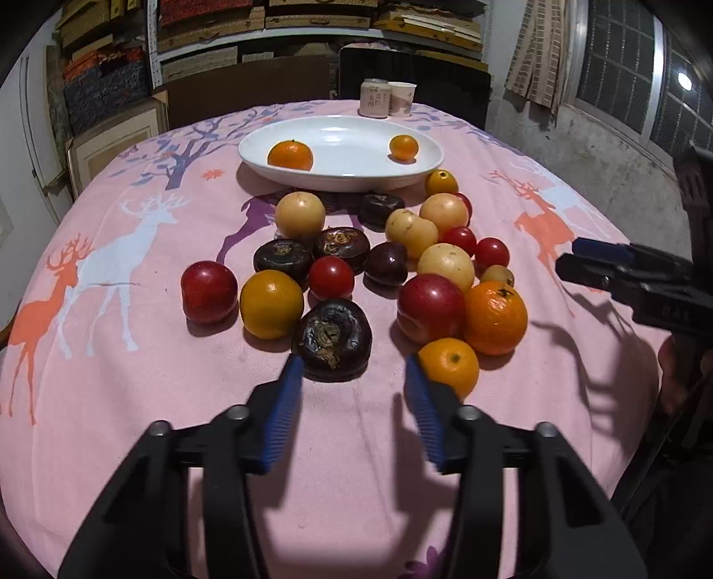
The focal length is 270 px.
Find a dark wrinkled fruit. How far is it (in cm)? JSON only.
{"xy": [332, 338], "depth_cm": 14.1}
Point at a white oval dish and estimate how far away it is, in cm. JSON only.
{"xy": [340, 153], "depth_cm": 33.9}
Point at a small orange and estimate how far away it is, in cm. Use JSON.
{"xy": [448, 364], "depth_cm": 11.8}
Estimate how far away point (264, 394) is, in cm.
8.9
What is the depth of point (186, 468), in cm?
6.1
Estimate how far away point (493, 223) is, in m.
0.252
